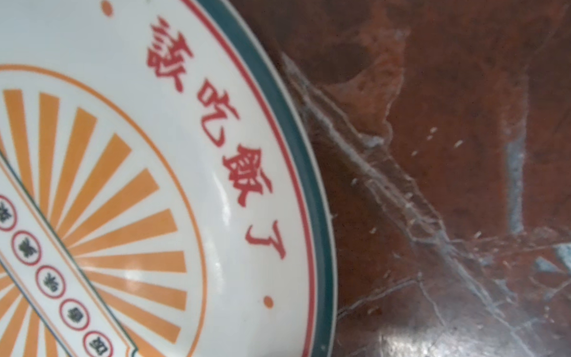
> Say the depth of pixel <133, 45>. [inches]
around 3.3 in
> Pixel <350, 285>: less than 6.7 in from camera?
yes
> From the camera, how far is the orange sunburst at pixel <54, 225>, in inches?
around 4.0 in
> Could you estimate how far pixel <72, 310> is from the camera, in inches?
around 4.2 in
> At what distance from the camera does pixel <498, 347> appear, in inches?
around 3.5 in
